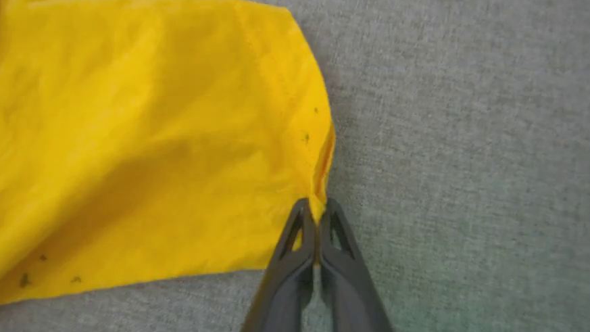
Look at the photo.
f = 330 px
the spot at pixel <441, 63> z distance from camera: 0.119 m
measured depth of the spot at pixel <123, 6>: 0.107 m
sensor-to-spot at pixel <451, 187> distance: 0.107 m
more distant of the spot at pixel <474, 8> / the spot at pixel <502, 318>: The spot at pixel <474, 8>
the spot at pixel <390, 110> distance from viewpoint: 0.116 m
